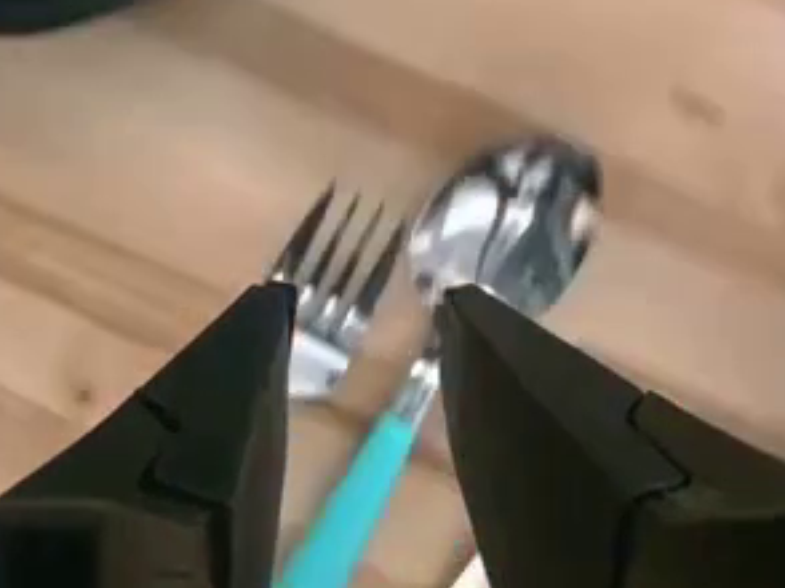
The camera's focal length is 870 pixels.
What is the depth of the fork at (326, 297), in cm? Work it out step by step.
Real size ≈ 2.8 cm
Edges: (270, 273), (370, 316)
Size in pixels = √((370 - 270)² + (316 - 273)²) = 109 px
Depth = focal length · real size / size in pixels = 870 · 2.8 / 109 = 22.3 cm
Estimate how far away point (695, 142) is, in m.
0.199
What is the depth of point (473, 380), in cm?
9.2
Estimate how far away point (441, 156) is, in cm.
21.0
